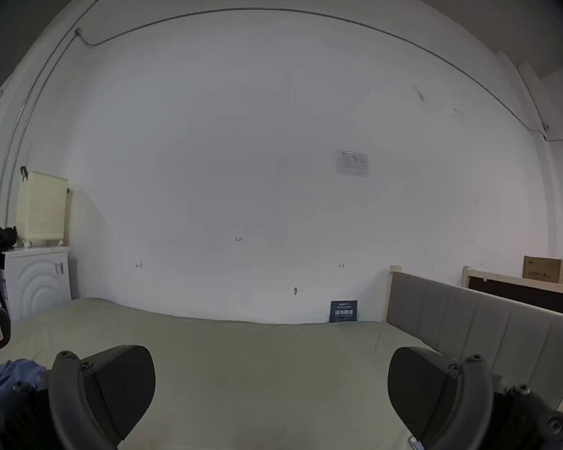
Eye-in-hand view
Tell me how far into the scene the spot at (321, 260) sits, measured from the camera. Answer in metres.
1.19

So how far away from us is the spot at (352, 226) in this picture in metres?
1.23

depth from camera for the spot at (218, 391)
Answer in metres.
0.47

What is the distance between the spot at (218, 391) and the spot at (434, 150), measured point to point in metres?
2.01

